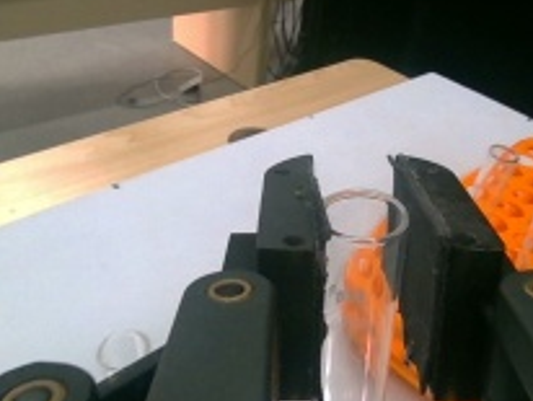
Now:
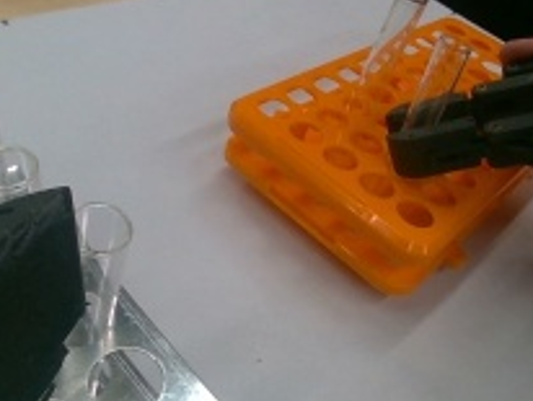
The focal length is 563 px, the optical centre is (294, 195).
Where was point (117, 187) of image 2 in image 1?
hidden
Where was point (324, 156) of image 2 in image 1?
hidden
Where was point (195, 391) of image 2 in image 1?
out of view
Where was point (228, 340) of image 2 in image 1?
out of view
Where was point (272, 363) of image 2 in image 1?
out of view
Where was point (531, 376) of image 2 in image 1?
out of view
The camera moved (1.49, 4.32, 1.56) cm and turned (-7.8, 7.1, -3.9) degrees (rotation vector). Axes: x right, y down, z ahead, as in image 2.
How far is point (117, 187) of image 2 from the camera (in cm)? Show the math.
In image 1: hidden, so can't triangulate
Estimated depth ≈ 28.6 cm
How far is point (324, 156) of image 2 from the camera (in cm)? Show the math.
In image 1: hidden, so can't triangulate
Estimated depth ≈ 27.4 cm
